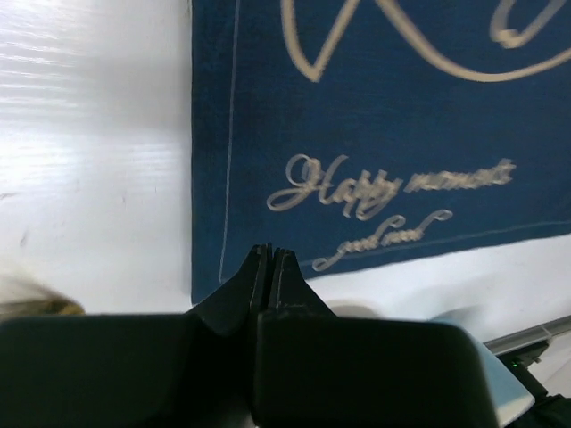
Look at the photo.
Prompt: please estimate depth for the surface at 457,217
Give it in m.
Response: Roughly 0.257 m.

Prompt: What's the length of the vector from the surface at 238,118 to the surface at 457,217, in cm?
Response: Roughly 18.6 cm.

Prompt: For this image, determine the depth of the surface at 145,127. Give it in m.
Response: Roughly 0.140 m.

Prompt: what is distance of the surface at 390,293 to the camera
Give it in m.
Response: Roughly 0.300 m.

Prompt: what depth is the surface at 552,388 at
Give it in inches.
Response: Roughly 31.1 in.

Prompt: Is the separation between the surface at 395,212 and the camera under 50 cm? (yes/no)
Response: Yes.

